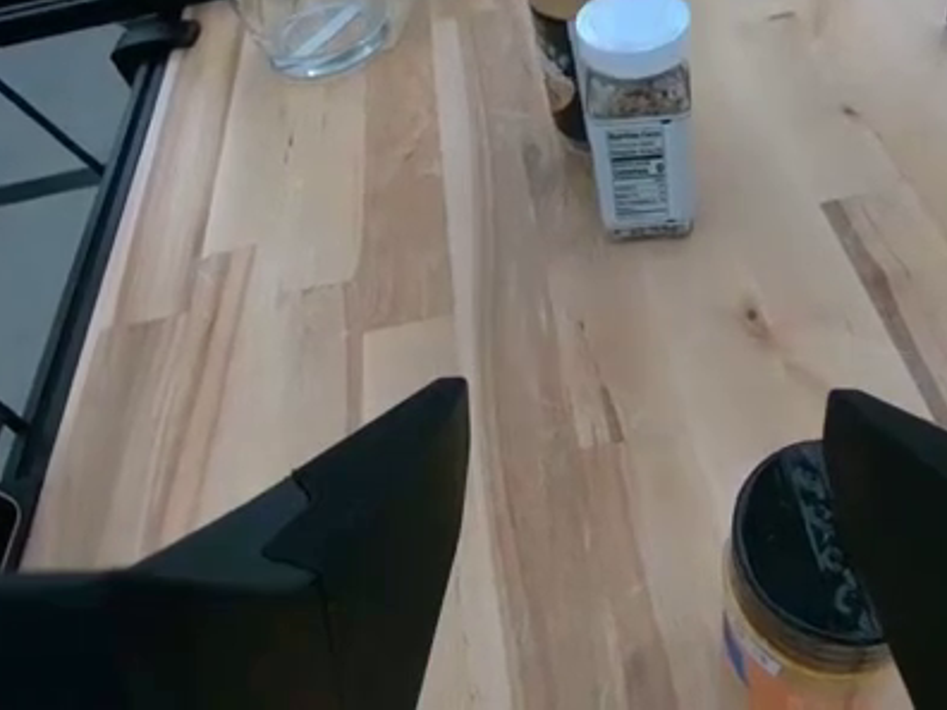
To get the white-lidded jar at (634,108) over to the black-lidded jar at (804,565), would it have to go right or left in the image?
right
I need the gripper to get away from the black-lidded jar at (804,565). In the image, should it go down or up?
up
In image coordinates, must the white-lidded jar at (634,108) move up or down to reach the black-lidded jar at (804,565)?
down
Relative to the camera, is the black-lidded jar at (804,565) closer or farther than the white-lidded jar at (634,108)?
closer
